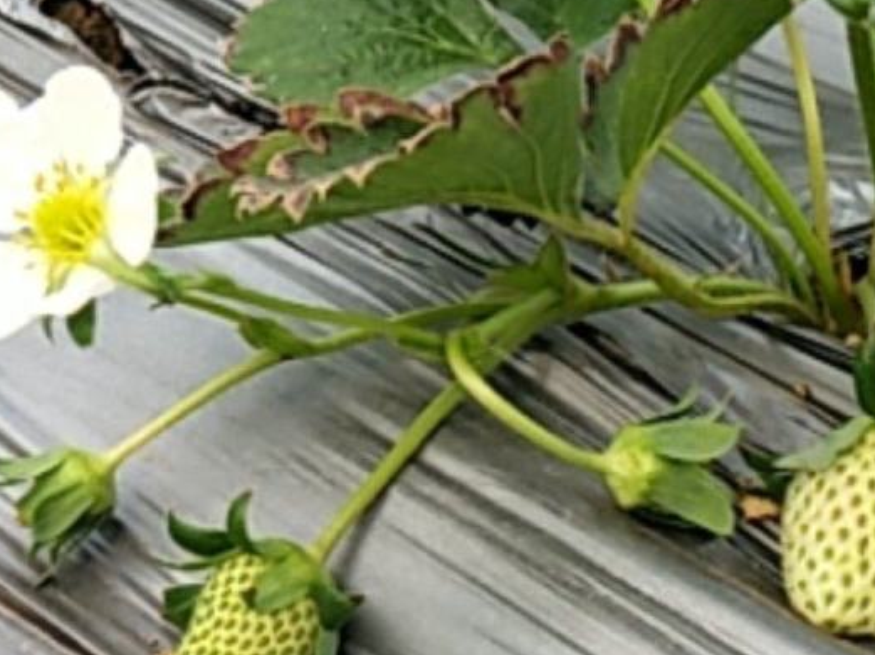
Operator: Distance of the green stalk at pixel x=717, y=106 from the lens (millimeters)? No need to be exact. Say it as you would aloud.
Robot: four hundred twenty-four millimetres
Operator: Depth to point x=733, y=516, please. Measure in millimeters. No need to be exact. Say it as you would aloud.
Robot: four hundred one millimetres
Operator: Camera-to-leaf with brown edge at pixel x=408, y=158 range (millimeters)? No need to be exact. Say it as you would aloud.
Robot: three hundred sixty-five millimetres
Operator: 600 millimetres — is the white strawberry flower at pixel x=52, y=209 closer than that to the camera? Answer yes or no.
Robot: yes
